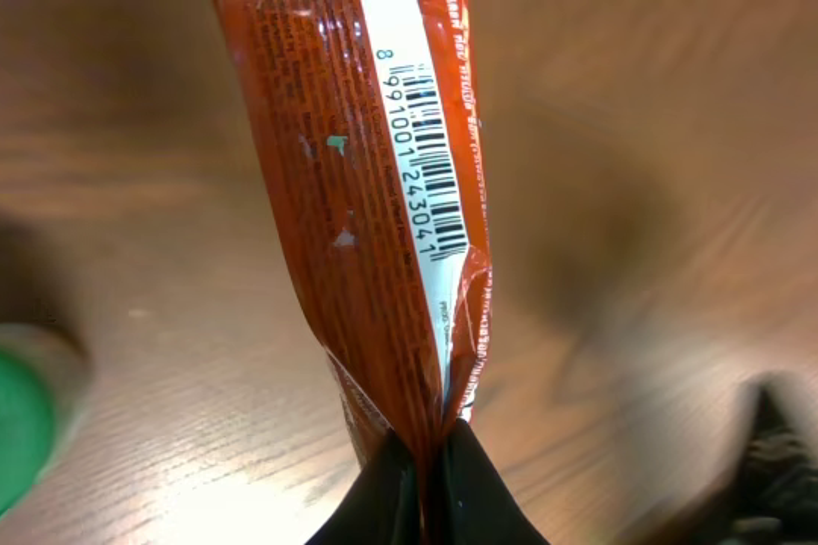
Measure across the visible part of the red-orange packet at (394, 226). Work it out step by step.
Physical span ≈ 3.7 cm
Edge pixels: (281, 239), (485, 217)
Apparent span = sqrt((485 - 281)^2 + (239 - 217)^2) = 205 px
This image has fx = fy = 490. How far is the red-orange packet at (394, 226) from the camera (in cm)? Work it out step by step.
Depth = focal length * physical span / apparent span = 490 * 3.7 / 205 = 8.8 cm
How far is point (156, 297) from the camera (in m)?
0.256
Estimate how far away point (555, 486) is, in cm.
36.8
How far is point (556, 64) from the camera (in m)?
0.370
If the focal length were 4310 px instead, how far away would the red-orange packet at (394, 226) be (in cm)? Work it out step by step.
Depth = focal length * physical span / apparent span = 4310 * 3.7 / 205 = 77.8 cm
